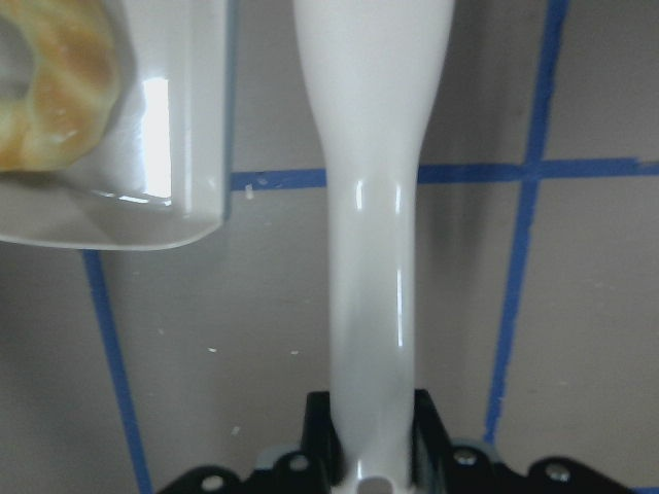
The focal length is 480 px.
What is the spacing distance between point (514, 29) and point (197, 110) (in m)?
0.156

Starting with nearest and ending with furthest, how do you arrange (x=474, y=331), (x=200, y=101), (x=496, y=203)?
(x=200, y=101) → (x=496, y=203) → (x=474, y=331)

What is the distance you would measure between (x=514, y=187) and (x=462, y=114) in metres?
0.049

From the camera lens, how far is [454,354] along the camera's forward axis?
29.5 centimetres

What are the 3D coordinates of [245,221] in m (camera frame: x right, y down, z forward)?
(-0.047, -0.015, 0.262)

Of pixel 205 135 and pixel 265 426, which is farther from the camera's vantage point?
pixel 265 426

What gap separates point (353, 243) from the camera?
0.404 feet

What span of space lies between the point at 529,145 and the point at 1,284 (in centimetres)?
30.6

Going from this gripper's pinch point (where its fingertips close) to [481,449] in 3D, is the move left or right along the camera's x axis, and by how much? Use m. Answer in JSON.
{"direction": "right", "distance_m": 0.025}

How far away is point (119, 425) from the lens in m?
0.319

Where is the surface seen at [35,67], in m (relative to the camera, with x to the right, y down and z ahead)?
(-0.135, -0.083, 0.218)

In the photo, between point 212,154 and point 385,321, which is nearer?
point 385,321

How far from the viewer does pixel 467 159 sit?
24.7 centimetres

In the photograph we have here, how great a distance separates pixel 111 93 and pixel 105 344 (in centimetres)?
15.3

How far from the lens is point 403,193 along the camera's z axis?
4.82 inches

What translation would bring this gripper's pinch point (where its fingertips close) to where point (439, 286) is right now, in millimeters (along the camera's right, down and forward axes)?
(51, -36, 116)

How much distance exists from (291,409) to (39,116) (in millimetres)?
219

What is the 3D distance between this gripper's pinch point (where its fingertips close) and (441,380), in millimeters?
156

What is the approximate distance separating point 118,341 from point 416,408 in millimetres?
216

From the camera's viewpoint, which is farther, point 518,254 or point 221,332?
point 221,332

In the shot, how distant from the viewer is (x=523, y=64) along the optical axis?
0.751 ft

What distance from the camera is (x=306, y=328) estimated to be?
0.946 ft

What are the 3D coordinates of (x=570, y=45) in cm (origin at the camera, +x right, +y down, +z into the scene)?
(11.4, -9.6, 22.5)

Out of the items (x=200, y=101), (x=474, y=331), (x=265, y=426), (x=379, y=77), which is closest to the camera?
(x=379, y=77)

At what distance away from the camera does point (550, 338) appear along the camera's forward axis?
0.952 feet

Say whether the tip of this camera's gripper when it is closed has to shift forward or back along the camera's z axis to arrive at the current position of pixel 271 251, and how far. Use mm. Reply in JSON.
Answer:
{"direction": "forward", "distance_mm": 108}

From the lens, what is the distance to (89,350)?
296 mm
